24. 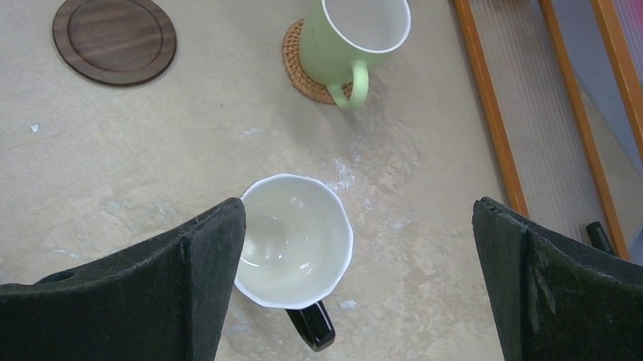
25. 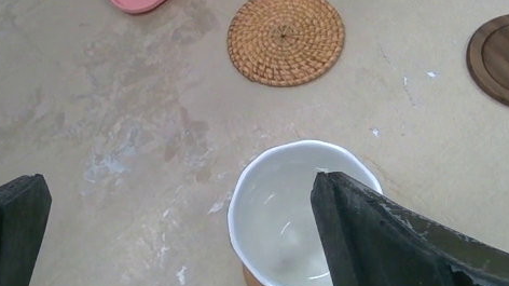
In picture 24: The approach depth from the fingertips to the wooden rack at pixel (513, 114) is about twenty-nine centimetres.
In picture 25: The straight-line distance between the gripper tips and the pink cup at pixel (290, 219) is sixteen centimetres.
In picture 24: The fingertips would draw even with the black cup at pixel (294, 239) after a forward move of seven centimetres.
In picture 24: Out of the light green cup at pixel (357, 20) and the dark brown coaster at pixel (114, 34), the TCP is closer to the light green cup.
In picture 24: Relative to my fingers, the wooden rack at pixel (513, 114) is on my right.
